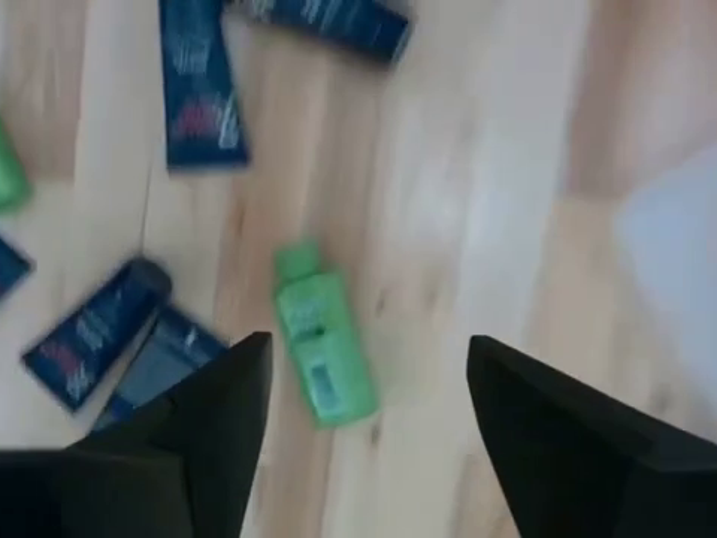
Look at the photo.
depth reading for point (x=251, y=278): 271 mm
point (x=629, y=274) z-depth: 276 mm
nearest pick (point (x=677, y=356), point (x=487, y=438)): Point (x=487, y=438)
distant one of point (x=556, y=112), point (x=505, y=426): Point (x=556, y=112)
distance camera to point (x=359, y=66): 260 mm
